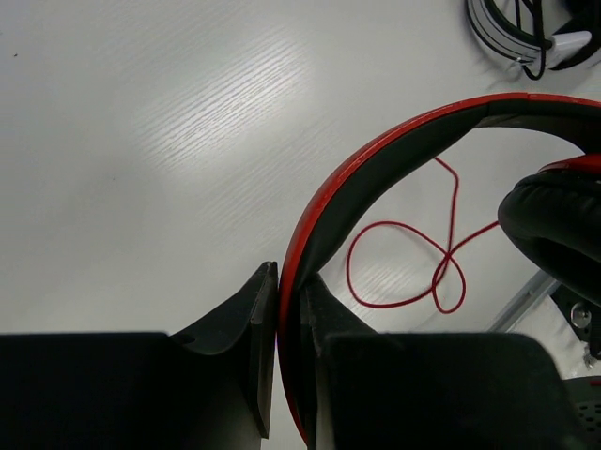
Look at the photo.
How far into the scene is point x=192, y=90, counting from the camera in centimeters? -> 31.3 cm
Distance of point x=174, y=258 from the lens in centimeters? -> 30.7 cm
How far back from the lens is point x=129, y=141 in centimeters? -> 29.9 cm
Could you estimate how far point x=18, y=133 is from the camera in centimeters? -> 27.8 cm
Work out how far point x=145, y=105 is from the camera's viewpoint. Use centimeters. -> 30.2 cm
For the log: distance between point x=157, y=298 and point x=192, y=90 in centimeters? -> 17.8 cm
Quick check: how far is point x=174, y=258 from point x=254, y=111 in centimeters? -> 14.6 cm
